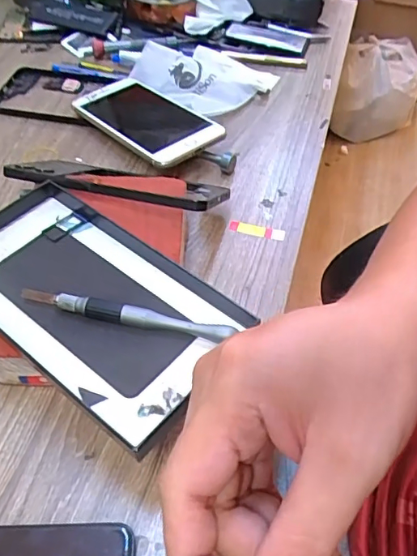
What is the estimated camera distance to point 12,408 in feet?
1.051

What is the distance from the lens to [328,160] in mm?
1711

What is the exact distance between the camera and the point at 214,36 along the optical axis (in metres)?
0.623

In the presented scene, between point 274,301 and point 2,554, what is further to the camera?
point 274,301

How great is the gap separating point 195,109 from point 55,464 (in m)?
0.355

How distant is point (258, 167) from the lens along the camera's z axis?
0.474m

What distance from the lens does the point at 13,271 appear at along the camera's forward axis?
1.103 feet

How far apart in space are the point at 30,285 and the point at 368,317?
0.708ft

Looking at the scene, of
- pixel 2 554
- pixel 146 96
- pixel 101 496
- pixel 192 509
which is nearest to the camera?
pixel 192 509

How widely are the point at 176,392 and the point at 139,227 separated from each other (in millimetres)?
142

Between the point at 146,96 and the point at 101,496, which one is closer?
the point at 101,496

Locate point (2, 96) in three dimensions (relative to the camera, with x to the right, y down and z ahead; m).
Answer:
(-0.217, -0.192, 0.548)

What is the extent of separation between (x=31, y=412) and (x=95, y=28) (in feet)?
1.608

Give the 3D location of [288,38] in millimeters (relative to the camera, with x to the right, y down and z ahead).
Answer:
(94, -281, 611)

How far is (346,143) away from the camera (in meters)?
1.730

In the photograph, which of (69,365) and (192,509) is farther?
(69,365)

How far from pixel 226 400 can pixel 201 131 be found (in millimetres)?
320

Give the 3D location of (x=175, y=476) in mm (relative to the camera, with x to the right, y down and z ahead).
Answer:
(-12, 71, 183)

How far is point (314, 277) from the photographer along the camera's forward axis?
137.0 cm

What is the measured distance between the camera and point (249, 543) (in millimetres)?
193

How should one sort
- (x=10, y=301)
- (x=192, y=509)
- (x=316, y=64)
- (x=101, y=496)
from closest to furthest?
1. (x=192, y=509)
2. (x=101, y=496)
3. (x=10, y=301)
4. (x=316, y=64)

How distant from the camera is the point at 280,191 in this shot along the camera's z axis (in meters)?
0.450

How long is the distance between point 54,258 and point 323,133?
301 mm
